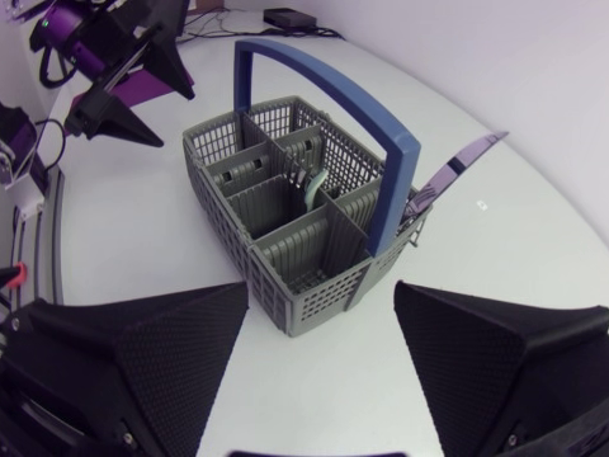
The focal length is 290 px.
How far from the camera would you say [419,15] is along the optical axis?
0.58m

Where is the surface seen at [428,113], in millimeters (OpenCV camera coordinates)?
(276, -257, 569)

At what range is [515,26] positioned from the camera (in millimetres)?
377

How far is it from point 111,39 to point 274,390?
0.35 meters

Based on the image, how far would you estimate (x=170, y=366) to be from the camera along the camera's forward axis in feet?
0.19

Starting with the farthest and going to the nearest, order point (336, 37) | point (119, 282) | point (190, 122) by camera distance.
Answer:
point (336, 37), point (190, 122), point (119, 282)

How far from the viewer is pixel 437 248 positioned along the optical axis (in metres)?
0.35

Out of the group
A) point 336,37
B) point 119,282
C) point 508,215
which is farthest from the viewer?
point 336,37

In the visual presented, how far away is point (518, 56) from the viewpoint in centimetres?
41.4

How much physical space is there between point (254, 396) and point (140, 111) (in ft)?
1.92

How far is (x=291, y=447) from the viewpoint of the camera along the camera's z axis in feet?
0.69

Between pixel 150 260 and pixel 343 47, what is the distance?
0.85 metres

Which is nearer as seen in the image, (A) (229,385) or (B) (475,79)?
(A) (229,385)

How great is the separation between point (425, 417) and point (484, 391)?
0.24m

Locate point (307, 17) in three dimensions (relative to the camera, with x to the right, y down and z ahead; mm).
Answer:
(-2, -783, 866)

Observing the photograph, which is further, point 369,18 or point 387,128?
point 369,18

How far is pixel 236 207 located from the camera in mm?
250

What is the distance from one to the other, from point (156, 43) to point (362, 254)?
294 millimetres

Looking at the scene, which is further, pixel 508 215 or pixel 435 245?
pixel 508 215

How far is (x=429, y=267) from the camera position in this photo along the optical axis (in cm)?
33.5

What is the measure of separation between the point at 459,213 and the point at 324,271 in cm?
24.3

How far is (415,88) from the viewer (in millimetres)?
647

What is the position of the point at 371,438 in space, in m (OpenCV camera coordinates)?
(0.059, 0.201, 0.216)
